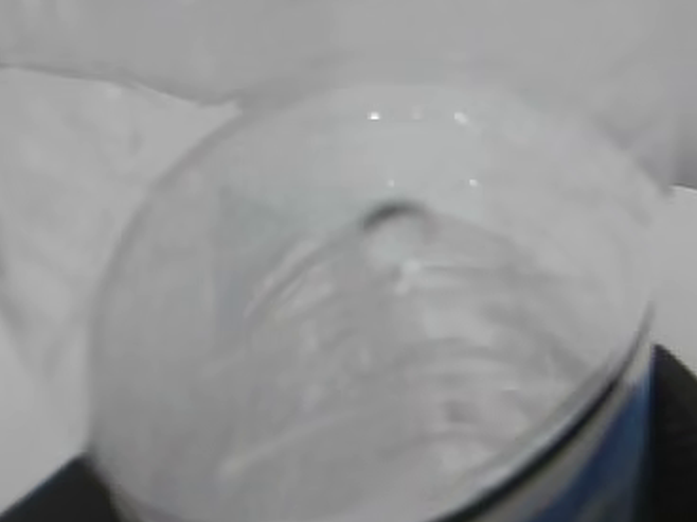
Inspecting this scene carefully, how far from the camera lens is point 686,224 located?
0.342 meters

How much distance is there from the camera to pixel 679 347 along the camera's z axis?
0.997 ft

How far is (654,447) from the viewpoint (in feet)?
0.312

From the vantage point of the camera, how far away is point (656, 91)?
0.349 m

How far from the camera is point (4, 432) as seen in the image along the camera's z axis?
0.329m
